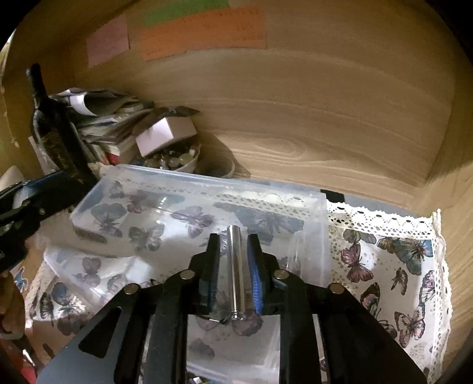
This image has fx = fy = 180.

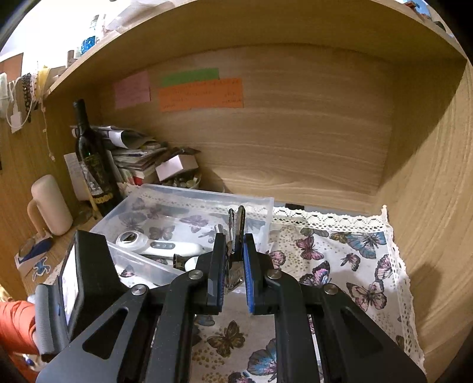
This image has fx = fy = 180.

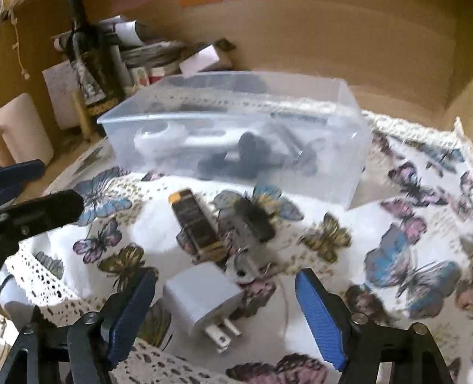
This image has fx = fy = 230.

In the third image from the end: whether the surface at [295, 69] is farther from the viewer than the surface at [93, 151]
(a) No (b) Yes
a
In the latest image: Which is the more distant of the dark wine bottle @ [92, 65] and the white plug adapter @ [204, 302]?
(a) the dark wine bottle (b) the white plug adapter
a
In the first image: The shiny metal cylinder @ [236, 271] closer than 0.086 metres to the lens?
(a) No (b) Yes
a
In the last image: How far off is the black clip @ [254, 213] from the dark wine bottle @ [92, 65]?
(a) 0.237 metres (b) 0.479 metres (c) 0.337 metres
c
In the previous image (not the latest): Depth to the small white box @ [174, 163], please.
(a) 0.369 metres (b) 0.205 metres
a
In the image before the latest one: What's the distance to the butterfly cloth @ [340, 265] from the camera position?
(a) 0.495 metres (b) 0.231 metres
b
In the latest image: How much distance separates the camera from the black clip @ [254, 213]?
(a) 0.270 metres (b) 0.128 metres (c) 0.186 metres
c
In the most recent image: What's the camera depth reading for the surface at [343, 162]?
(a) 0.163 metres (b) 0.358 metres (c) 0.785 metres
a
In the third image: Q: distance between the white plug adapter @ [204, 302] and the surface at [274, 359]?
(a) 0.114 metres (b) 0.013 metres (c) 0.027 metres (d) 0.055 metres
d
